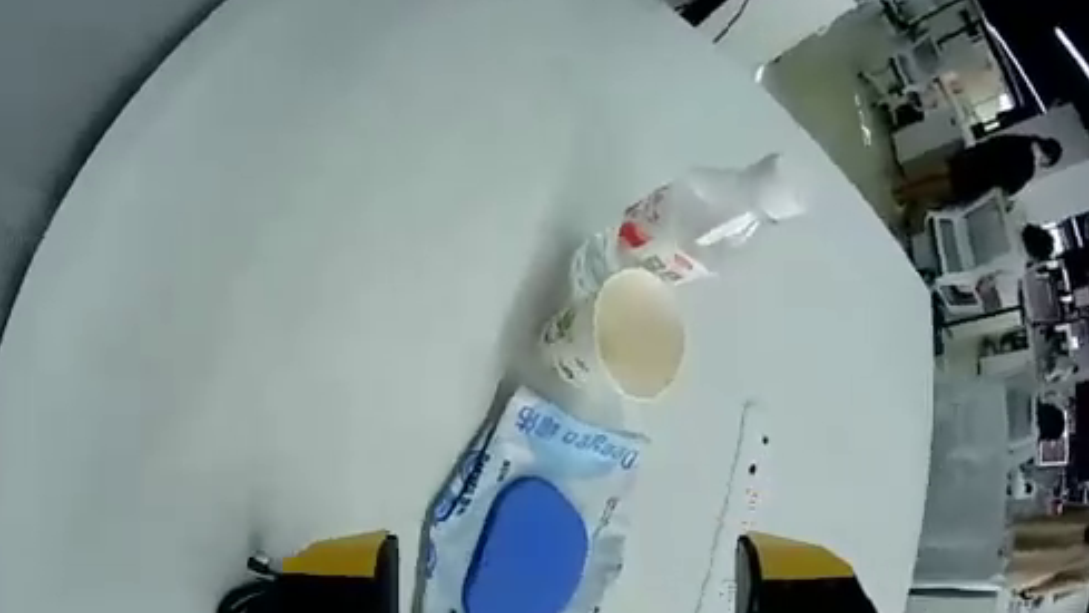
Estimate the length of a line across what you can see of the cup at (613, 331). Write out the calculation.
Actual size ≈ 6.9 cm
Edge pixels: (588, 294), (658, 395)
Size in the image = sqrt((658 - 588)^2 + (395 - 294)^2) = 123 px
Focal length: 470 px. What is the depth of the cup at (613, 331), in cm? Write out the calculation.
Depth = focal length * actual size / size in the image = 470 * 6.9 / 123 = 26.4 cm
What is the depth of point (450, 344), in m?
0.29
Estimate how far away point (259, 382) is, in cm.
22.7
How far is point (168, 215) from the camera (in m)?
0.21
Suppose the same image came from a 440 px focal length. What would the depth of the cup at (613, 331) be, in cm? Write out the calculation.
Depth = focal length * actual size / size in the image = 440 * 6.9 / 123 = 24.7 cm
